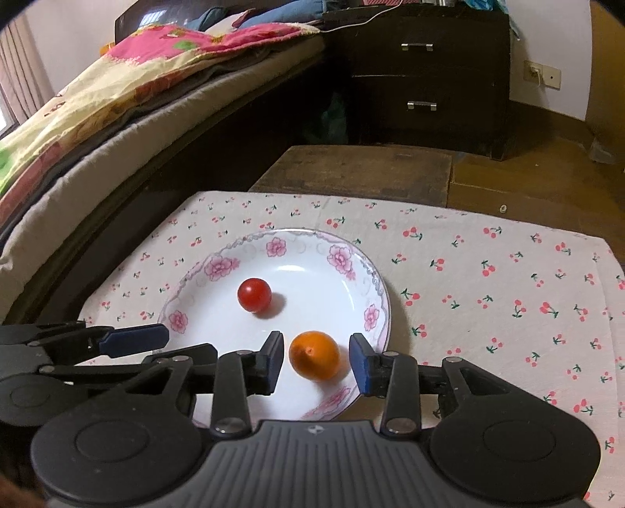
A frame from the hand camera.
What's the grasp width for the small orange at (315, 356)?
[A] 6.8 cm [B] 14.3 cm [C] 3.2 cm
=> [C] 3.2 cm
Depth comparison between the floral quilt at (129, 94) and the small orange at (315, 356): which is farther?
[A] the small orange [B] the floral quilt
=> [B] the floral quilt
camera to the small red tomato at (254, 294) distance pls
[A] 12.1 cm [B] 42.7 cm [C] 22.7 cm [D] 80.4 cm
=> [C] 22.7 cm
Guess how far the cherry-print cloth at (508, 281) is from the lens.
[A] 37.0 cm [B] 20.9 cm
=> [B] 20.9 cm
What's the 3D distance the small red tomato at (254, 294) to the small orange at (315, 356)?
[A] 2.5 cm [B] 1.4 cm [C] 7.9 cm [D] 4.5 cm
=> [C] 7.9 cm
